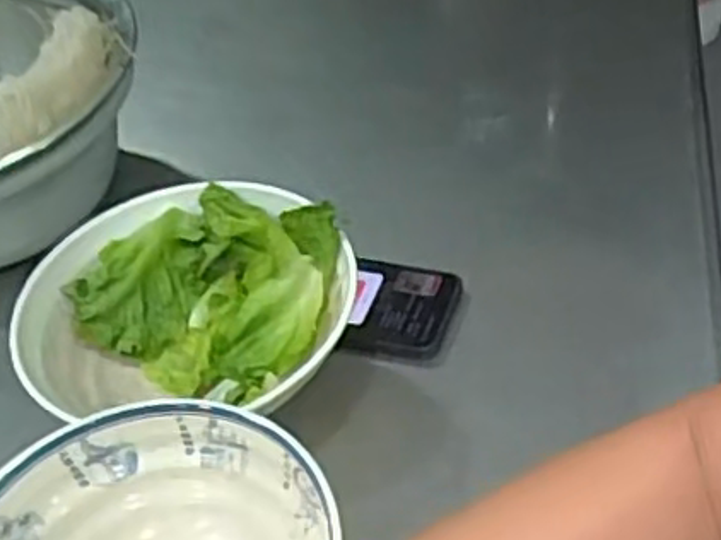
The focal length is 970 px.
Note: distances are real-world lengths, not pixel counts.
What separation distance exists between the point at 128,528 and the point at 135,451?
0.044 m

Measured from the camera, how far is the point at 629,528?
32.4 centimetres

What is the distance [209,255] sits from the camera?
69.5cm

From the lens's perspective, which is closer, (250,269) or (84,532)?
(84,532)

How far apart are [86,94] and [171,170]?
153 millimetres

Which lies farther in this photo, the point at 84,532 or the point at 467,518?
the point at 84,532

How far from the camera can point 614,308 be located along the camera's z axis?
0.710 metres

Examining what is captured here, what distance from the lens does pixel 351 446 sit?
63.3 cm

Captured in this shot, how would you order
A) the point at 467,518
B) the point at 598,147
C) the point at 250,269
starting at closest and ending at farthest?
the point at 467,518 < the point at 250,269 < the point at 598,147

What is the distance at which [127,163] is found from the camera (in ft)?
2.950

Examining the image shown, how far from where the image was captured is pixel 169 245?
27.32 inches

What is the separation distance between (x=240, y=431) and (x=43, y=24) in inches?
20.37

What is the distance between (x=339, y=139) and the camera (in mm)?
872

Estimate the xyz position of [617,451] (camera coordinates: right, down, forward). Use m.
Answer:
(0.095, 0.067, 0.345)

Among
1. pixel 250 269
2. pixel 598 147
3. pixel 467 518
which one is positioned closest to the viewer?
pixel 467 518

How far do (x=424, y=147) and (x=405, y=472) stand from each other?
331mm

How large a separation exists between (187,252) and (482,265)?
214 mm

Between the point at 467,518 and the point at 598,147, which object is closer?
the point at 467,518

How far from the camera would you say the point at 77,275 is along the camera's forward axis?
27.81 inches

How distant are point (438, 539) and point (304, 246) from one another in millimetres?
367

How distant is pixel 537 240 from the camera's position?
76.1 centimetres

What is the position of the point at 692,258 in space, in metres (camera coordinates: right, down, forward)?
(0.255, -0.008, 0.727)

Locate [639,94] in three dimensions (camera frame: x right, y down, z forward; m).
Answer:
(0.246, -0.151, 0.853)
